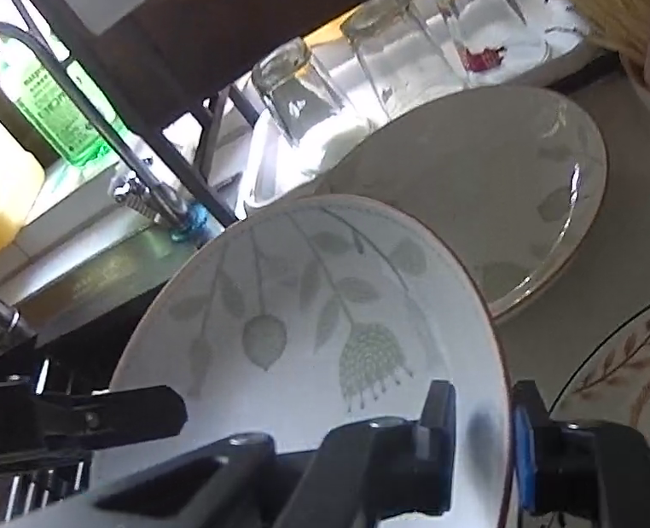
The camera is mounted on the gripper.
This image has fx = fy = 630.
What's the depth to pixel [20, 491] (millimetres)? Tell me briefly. Depth: 483 millimeters.
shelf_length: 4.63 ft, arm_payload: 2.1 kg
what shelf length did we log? 4.63 ft
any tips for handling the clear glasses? Grip gently, they can break.
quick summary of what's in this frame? A robot gripper's black jaws are in front of a white plate with a grey-green plant pattern, with another plate, some clear glasses and a green bottle behind it.
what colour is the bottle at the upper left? Green.
